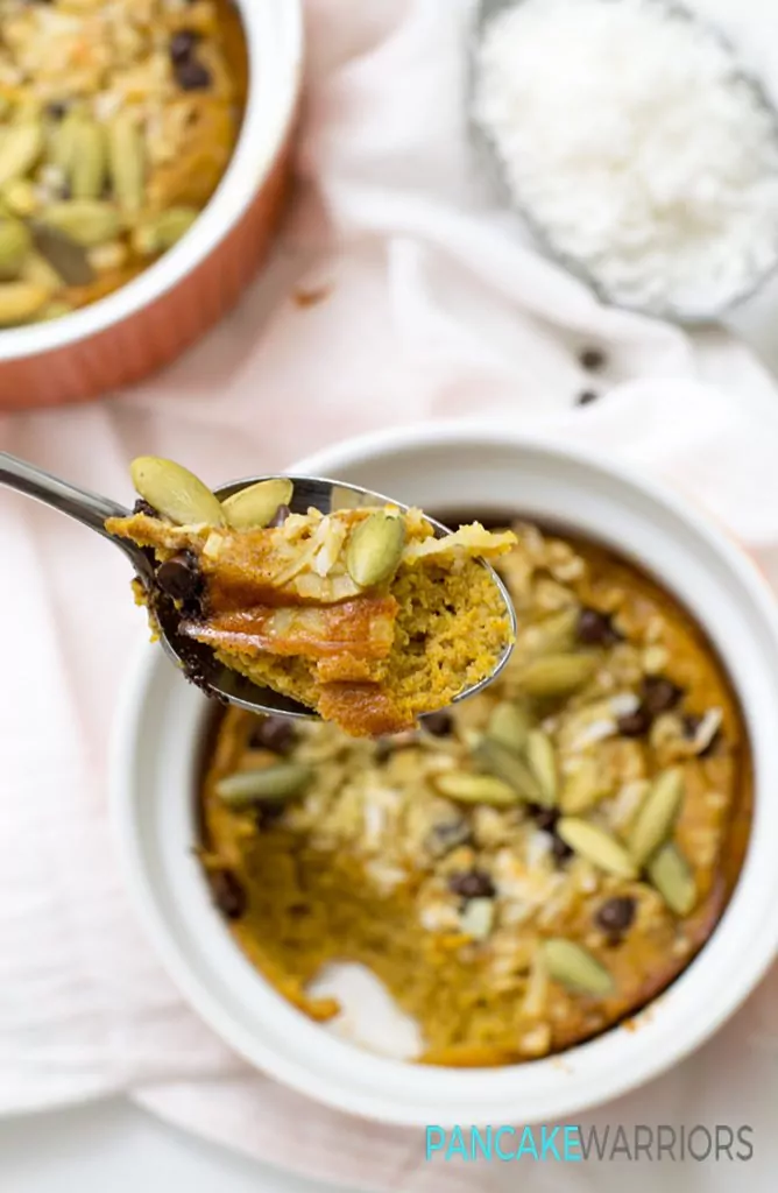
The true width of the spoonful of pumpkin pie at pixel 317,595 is 3cm.
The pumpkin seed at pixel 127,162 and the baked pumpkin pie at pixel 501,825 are 13cm apart.
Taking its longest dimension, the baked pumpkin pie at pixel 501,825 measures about 9cm.
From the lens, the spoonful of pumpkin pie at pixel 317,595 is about 30cm away.
